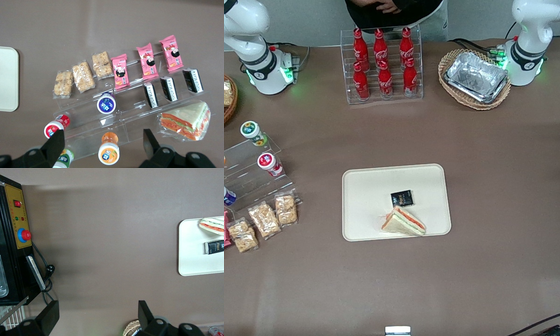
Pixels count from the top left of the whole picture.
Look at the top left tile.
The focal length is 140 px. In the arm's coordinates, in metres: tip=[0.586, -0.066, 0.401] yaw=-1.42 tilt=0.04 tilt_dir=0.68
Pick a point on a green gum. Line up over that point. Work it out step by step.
Green gum: at (66, 158)
Where the gripper would land: (113, 88)
Gap right in the image ~ -0.144 m
Gap up in the image ~ -0.190 m
Image right, in the arm's axes = (cos(yaw), sin(yaw)) = (cos(-1.42), sin(-1.42)) = (0.150, -0.989)
Image up, in the arm's axes = (-sin(yaw), cos(yaw)) = (0.989, 0.150)
Move = gap right * image right + gap up * image up = -0.144 * (0.150, -0.989) + (-0.190) * (0.989, 0.150) = (-0.210, 0.114) m
Target = tip + move = (0.586, -0.066) + (-0.210, 0.114) = (0.376, 0.048) m
Distance to move = sqrt((-0.210)**2 + 0.114**2) = 0.239 m
Already lined up (within 0.02 m)? 0.239 >= 0.02, so no
